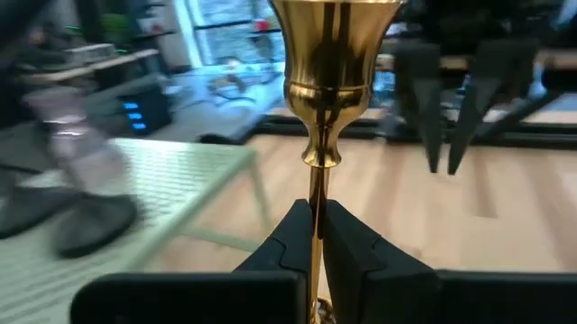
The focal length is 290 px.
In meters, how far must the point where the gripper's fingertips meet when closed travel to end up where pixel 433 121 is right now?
0.121

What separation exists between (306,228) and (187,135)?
3.586 m

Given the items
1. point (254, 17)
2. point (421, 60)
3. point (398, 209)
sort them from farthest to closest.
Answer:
point (254, 17) → point (398, 209) → point (421, 60)

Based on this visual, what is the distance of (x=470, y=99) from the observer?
18.5 cm

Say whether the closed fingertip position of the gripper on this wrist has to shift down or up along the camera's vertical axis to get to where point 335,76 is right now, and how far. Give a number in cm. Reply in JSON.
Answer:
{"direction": "up", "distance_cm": 4.4}

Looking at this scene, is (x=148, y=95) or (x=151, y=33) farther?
(x=151, y=33)

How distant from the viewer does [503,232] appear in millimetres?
371

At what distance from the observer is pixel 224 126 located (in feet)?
11.604

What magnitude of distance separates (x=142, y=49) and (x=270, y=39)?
204.0 centimetres

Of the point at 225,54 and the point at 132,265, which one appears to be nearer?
the point at 132,265

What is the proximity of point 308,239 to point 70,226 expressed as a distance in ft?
0.729

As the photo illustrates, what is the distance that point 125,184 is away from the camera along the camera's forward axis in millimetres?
300

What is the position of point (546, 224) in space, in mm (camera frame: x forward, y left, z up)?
(373, -331, -77)

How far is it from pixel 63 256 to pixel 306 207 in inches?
8.22

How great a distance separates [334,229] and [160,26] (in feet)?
17.280

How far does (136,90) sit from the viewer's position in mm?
3547

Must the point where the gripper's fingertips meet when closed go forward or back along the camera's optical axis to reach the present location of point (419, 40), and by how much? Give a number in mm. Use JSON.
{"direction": "forward", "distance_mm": 90}

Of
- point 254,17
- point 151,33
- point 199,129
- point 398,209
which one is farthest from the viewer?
point 254,17

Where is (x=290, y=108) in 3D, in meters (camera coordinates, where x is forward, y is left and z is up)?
(0.091, 0.000, 0.018)

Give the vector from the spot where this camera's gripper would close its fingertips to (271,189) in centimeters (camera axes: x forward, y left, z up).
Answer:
(42.9, 4.4, -2.5)

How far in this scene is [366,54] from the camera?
8.0cm

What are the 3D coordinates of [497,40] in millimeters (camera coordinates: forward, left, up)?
(183, -131, 80)

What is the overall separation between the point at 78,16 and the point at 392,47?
183.66 inches

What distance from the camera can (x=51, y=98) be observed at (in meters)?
0.283

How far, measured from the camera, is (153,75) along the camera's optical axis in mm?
4369

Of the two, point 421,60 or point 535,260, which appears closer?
point 421,60

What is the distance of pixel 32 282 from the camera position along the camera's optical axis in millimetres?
196
